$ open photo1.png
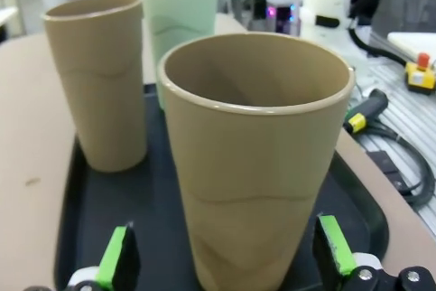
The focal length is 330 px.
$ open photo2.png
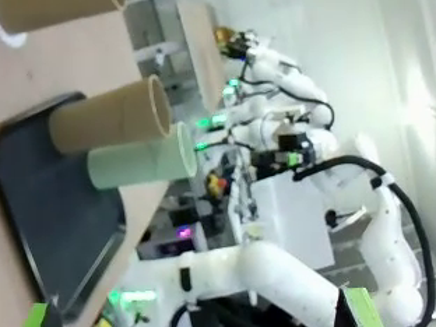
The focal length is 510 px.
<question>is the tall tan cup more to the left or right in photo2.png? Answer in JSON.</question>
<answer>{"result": "left"}</answer>
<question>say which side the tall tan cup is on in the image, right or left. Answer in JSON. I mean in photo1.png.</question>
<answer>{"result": "right"}</answer>
